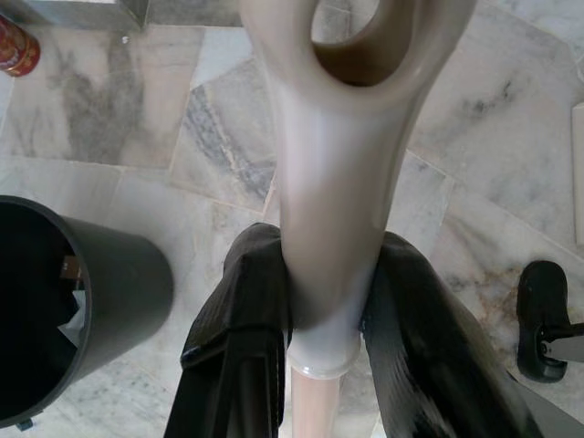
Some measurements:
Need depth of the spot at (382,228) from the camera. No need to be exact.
Approx. 7 centimetres
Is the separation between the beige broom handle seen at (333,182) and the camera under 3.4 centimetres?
No
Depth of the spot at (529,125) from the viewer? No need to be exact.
Approx. 66 centimetres
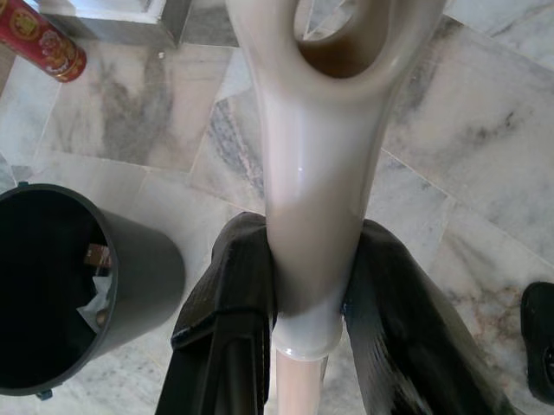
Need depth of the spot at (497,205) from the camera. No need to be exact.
Approx. 67 centimetres
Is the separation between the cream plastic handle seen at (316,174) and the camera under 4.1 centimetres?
No
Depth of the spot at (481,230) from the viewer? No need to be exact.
Approx. 67 centimetres
